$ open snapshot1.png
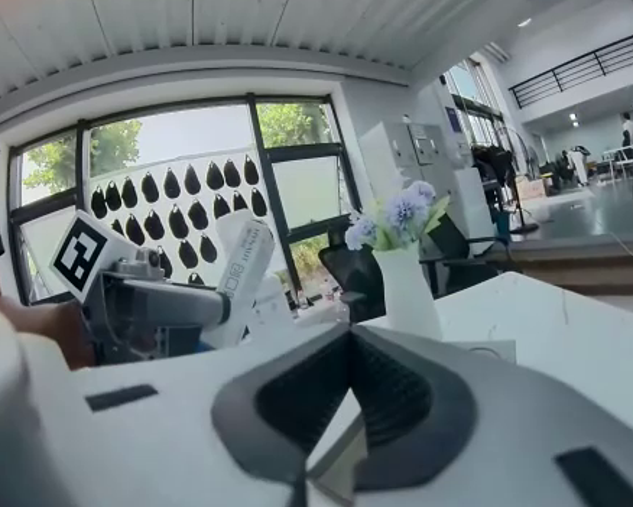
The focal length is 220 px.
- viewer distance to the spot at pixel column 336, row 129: 7 feet
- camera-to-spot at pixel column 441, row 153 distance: 6 feet
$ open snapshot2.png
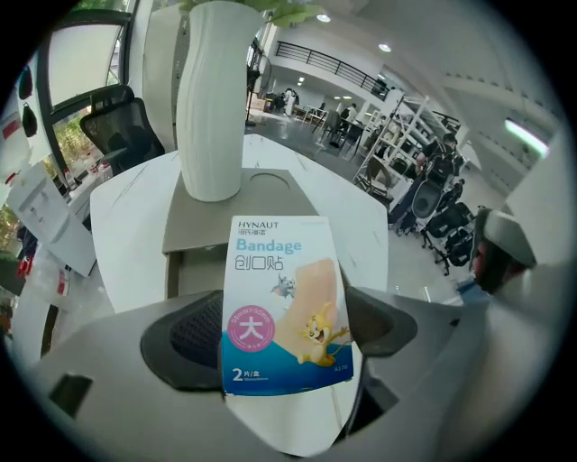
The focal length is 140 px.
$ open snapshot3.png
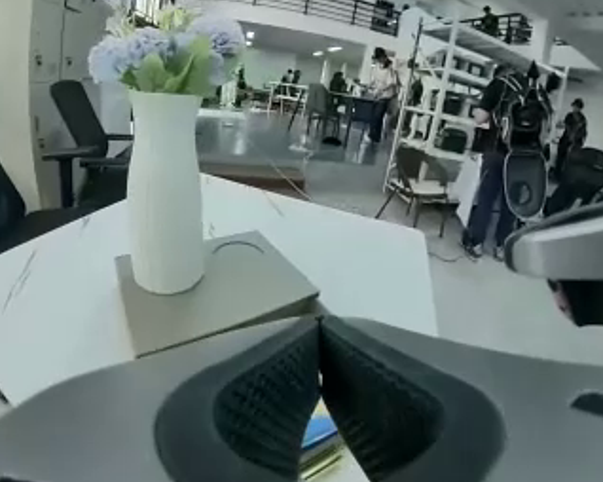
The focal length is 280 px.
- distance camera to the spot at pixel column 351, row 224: 2 feet
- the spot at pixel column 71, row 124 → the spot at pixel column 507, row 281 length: 9 feet
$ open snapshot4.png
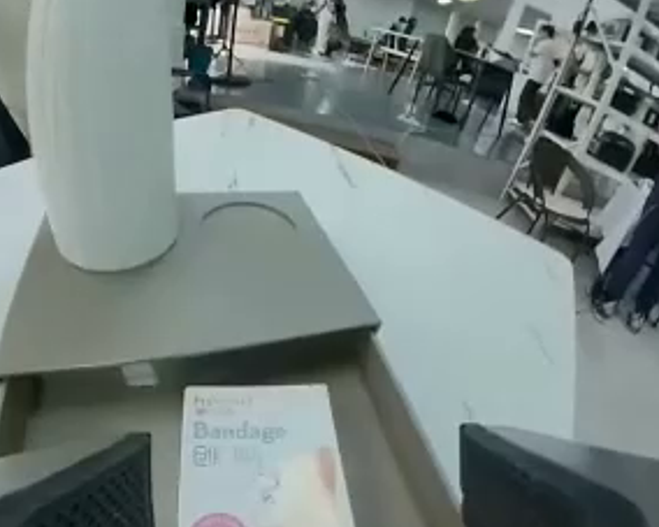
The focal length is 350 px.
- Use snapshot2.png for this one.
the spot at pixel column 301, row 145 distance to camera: 8 feet
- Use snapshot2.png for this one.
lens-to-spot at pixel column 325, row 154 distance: 9 feet
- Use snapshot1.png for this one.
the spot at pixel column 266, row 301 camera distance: 5 feet
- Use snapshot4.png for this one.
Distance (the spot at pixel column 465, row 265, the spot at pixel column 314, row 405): 1 foot
